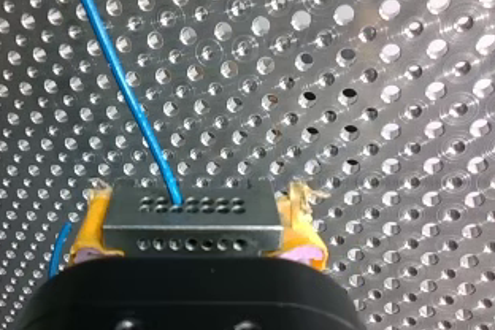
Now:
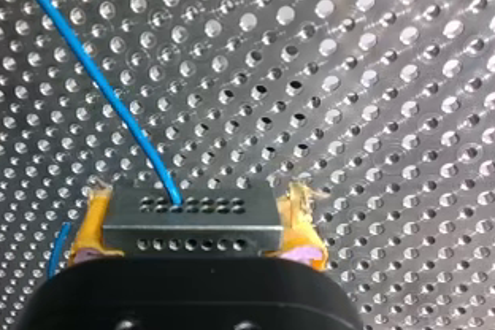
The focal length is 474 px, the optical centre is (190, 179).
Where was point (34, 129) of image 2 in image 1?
[61, 126]
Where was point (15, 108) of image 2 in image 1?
[42, 103]
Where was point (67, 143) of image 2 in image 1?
[94, 143]
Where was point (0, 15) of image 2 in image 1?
[32, 2]
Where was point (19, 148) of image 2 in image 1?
[45, 145]
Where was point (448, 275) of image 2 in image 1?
out of view
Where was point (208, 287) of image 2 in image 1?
on the gripper
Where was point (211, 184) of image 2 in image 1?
hidden
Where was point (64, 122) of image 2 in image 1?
[92, 121]
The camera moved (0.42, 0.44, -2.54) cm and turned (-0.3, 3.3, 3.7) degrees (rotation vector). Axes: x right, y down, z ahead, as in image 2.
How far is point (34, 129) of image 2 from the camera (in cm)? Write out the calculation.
Same point in image 1: (61, 126)
Lens distortion: small
Corrected for the turn = (61, 126) rotated by (0.3, -3.3, -3.7) degrees = (28, 132)
Disparity in x = 28 - 34 = -6 px, too small to triangulate
Estimated depth ≈ 34.2 cm
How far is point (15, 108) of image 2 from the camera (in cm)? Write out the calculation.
Same point in image 1: (42, 103)
Lens distortion: small
Corrected for the turn = (42, 103) rotated by (0.3, -3.3, -3.7) degrees = (7, 110)
Disparity in x = 7 - 15 = -8 px, too small to triangulate
Estimated depth ≈ 33.9 cm
